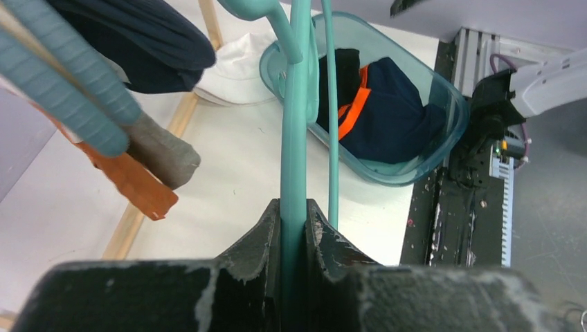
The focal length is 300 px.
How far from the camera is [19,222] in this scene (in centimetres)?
51.5

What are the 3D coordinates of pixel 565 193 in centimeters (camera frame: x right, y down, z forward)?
(48.7, 4.8, 54.0)

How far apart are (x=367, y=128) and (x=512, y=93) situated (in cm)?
21.9

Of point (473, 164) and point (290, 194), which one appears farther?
point (473, 164)

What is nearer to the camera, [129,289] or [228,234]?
[129,289]

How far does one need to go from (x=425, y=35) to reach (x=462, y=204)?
1.522 ft

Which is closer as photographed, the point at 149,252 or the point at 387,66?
the point at 149,252

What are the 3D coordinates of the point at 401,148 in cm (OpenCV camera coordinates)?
(18.6, -3.4, 53.9)

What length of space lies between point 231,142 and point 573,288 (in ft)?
2.055

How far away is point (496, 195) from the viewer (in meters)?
0.536

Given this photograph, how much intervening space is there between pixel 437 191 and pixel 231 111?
1.406 feet

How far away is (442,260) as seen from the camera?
1.607 feet

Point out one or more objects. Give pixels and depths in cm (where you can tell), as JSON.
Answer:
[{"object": "teal tub", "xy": [409, 173], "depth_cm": 46.7}, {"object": "teal hanger", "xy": [293, 138]}]

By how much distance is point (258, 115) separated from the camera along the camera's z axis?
60.9cm

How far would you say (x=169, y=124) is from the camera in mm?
555

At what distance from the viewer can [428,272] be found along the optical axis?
3.3 cm

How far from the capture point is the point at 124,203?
1.739 feet

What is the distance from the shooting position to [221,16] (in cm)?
72.7
